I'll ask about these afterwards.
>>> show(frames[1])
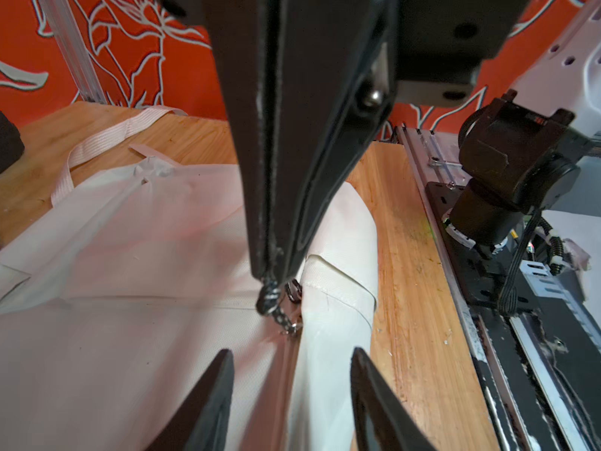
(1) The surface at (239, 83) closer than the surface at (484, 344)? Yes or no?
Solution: Yes.
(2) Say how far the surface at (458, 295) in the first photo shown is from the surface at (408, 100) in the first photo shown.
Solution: 0.241 metres.
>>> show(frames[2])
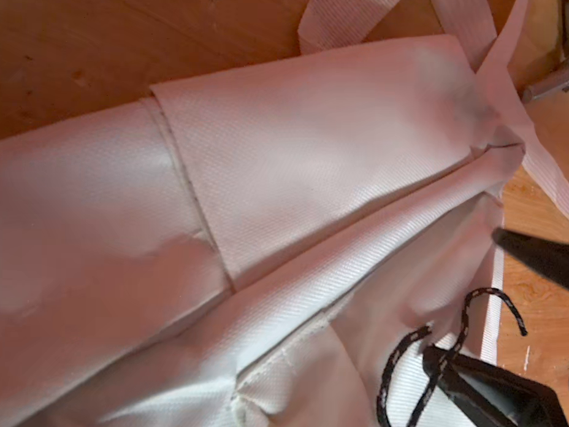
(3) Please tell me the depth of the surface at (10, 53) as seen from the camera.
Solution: 0.143 metres.
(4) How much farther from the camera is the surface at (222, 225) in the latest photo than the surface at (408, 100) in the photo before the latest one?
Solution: 0.024 metres.
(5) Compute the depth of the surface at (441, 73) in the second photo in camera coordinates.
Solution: 0.175 metres.
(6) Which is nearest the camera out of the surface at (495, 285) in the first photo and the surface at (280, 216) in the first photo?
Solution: The surface at (280, 216) in the first photo.
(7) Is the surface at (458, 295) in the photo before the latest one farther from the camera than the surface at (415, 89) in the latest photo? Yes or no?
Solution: Yes.
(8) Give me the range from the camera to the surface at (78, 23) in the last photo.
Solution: 0.149 metres.
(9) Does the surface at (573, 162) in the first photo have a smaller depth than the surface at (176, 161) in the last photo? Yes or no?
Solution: No.
